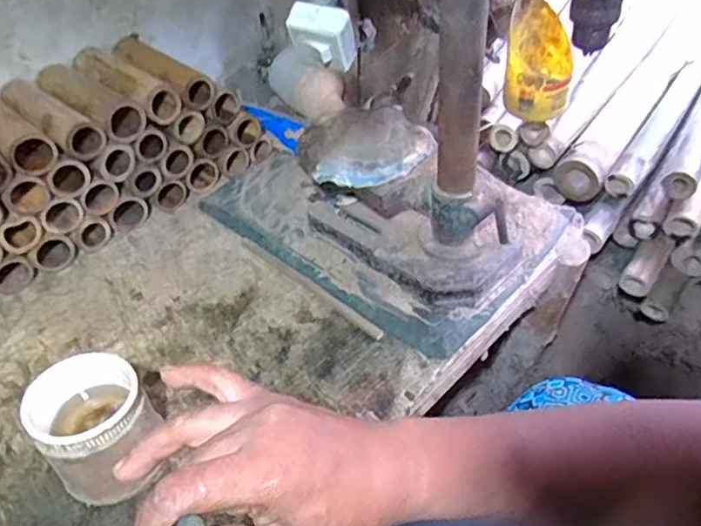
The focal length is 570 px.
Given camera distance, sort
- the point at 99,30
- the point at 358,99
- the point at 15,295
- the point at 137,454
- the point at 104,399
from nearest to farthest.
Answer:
the point at 137,454, the point at 104,399, the point at 15,295, the point at 99,30, the point at 358,99

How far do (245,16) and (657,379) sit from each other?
1.035 m

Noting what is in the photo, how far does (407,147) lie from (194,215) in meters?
0.360

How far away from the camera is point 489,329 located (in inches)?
27.74

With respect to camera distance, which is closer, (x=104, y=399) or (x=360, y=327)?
(x=104, y=399)

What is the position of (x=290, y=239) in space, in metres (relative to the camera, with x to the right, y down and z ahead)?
(-0.086, -0.034, 0.842)

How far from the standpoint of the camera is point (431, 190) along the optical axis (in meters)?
0.706

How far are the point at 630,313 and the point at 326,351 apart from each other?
0.673 metres

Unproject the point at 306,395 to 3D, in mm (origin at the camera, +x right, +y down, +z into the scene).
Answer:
(-49, 152, 649)

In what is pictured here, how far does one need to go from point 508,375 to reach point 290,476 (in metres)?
0.835

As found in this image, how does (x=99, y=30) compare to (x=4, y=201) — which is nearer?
(x=4, y=201)

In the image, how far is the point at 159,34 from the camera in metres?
0.947

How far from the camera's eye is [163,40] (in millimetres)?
954

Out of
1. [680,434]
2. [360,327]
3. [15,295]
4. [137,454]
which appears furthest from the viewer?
[15,295]

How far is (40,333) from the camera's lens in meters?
0.731

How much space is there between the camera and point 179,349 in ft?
2.308

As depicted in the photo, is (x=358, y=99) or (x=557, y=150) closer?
(x=557, y=150)

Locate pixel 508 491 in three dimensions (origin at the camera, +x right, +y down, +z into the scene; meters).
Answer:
(0.086, 0.125, 0.304)

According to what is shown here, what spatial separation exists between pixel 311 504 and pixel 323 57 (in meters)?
0.345

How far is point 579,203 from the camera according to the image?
3.134 feet

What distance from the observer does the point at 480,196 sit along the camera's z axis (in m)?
0.679

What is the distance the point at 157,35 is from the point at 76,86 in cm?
21.7

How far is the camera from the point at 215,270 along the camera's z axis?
2.654 ft
